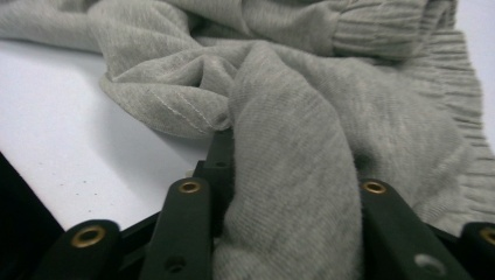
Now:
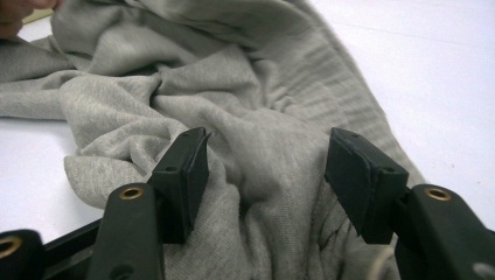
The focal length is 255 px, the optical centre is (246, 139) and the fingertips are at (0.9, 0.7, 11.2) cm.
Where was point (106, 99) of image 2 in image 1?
[148, 28]
